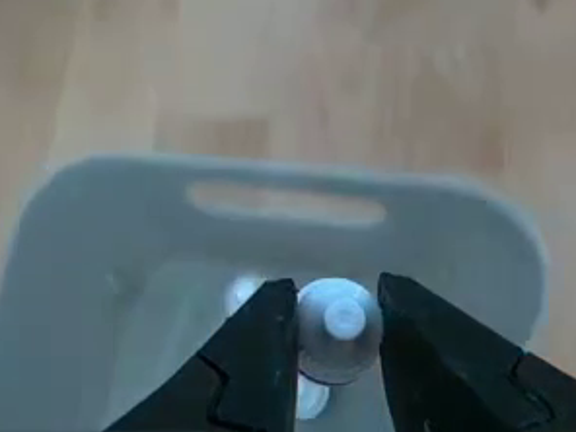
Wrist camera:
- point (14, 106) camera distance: 27.8 cm
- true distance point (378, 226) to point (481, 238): 3.0 cm
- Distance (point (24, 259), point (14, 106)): 13.8 cm
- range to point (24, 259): 16.6 cm
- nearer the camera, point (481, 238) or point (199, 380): point (199, 380)
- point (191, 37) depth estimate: 28.0 cm
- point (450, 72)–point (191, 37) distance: 11.5 cm
